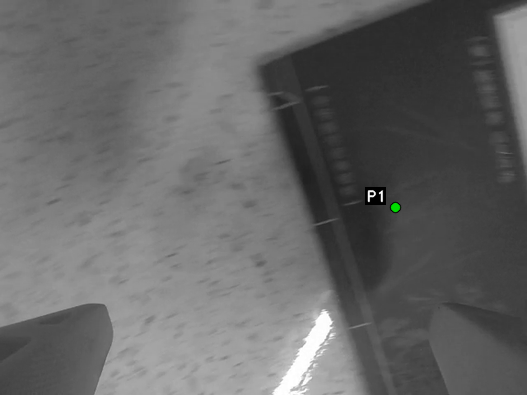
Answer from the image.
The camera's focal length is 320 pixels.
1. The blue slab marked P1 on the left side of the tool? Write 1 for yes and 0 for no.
0
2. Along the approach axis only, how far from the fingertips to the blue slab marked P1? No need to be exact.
5 cm from the fingertips.
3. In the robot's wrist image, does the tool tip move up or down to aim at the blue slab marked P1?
Up, in the camera frame.
